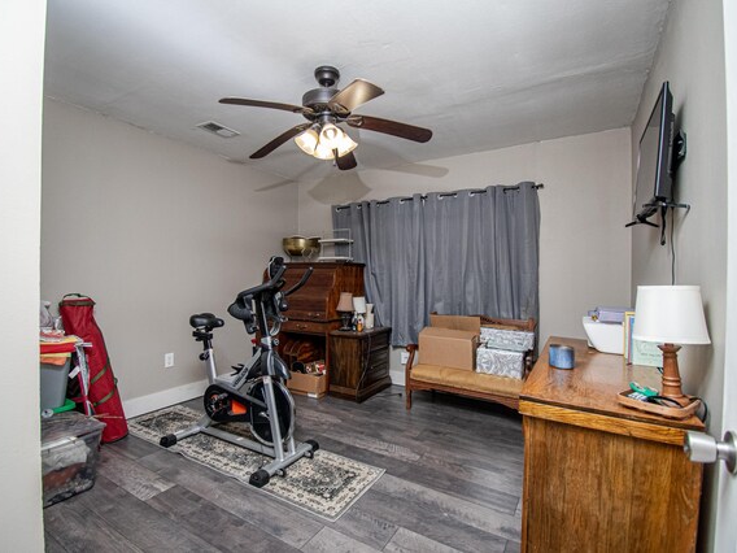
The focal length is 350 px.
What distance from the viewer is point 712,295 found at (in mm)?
1070

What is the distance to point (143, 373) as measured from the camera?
299 centimetres

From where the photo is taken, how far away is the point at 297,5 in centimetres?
162

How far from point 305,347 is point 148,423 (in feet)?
5.30

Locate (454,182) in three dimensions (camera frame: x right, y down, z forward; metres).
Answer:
(0.90, -0.99, 3.75)

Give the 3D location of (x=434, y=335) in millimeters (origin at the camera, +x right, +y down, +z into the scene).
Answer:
(597, 544, 3270)

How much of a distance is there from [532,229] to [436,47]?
1.97 m

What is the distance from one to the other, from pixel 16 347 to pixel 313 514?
4.97 feet

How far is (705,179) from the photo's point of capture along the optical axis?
1.15 m

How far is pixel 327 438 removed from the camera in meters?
2.62

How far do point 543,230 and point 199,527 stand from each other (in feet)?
11.1

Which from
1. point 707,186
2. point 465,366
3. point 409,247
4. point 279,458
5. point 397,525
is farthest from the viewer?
point 409,247

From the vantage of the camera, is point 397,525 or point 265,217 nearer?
point 397,525

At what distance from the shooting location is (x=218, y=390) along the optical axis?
2531 mm

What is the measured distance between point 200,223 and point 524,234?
316 centimetres

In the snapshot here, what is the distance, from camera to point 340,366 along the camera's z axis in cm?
350

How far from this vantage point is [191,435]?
8.44 feet

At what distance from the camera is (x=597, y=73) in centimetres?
223

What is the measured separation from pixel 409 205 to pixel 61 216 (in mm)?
3063

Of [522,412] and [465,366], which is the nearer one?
[522,412]

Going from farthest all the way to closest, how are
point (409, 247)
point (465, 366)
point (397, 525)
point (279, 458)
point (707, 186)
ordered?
point (409, 247), point (465, 366), point (279, 458), point (397, 525), point (707, 186)

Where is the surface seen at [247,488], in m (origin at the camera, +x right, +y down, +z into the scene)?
(-0.70, 1.22, 1.99)

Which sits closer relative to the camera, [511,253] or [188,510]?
[188,510]
